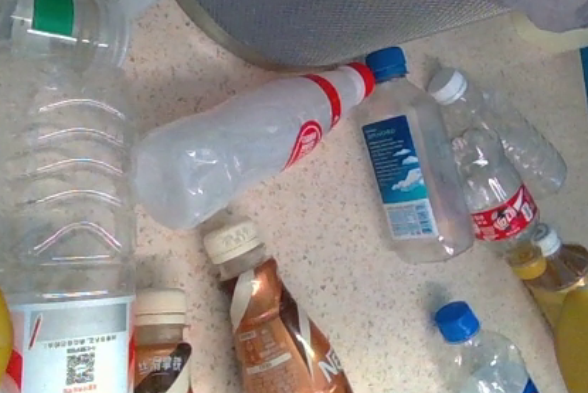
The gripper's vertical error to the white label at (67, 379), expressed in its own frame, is 119 mm down.
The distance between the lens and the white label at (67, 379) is 218 mm.
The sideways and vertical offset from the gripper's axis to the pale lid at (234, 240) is 27 mm to the left and 135 mm down.
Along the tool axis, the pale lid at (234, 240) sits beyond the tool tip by 181 mm.
